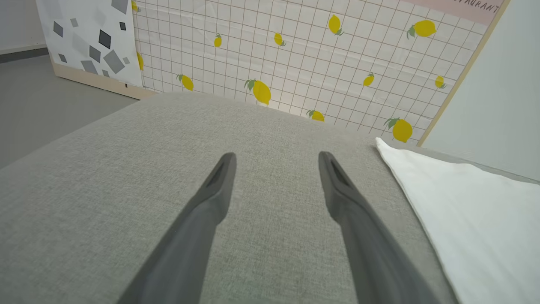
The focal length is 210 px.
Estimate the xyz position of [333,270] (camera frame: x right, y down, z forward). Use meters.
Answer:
(0.044, 0.082, 0.144)

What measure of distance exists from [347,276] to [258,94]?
797 mm

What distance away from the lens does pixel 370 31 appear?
26.11 inches

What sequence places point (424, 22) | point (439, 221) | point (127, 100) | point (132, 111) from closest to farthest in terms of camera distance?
1. point (439, 221)
2. point (132, 111)
3. point (424, 22)
4. point (127, 100)

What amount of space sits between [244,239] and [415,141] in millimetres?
901

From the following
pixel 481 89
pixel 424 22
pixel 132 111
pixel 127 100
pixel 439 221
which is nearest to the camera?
pixel 439 221

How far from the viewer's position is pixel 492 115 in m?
0.837

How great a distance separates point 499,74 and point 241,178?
1.124 meters

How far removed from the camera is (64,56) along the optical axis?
0.972 metres

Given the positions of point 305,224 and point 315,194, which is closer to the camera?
point 305,224

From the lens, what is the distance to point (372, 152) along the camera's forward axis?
28.7cm

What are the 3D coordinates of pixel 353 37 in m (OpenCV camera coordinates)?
(0.283, -0.389, 0.683)

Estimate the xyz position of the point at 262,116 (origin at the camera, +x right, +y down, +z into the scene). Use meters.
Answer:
(-0.011, -0.057, 0.329)

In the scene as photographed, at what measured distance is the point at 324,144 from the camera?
11.13 inches

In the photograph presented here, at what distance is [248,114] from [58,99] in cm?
113.2

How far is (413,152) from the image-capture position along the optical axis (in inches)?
12.11

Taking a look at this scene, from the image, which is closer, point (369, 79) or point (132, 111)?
point (132, 111)

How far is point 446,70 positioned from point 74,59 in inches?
63.11

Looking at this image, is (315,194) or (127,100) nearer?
(315,194)

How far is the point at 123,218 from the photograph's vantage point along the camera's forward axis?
0.500 feet

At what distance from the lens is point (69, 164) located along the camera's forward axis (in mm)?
190

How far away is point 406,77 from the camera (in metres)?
0.712

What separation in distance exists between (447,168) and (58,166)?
18.17 inches
